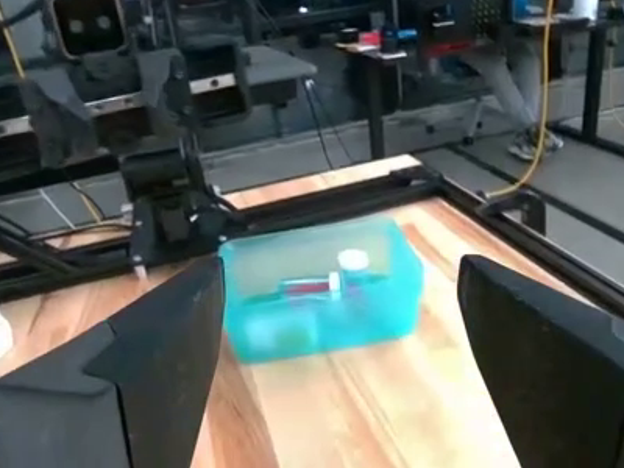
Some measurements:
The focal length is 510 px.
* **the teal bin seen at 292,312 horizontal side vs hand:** left
